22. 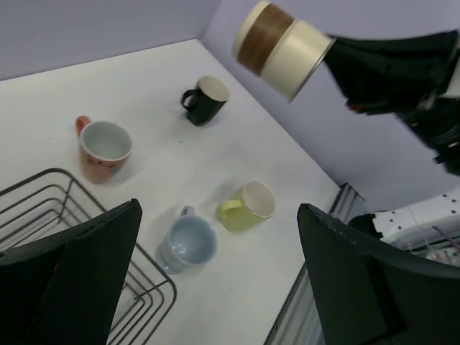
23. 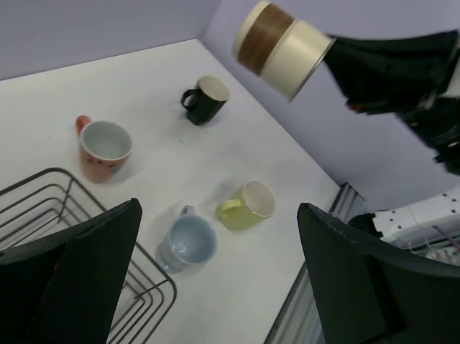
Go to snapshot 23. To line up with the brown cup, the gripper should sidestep left.
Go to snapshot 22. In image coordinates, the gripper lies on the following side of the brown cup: right.
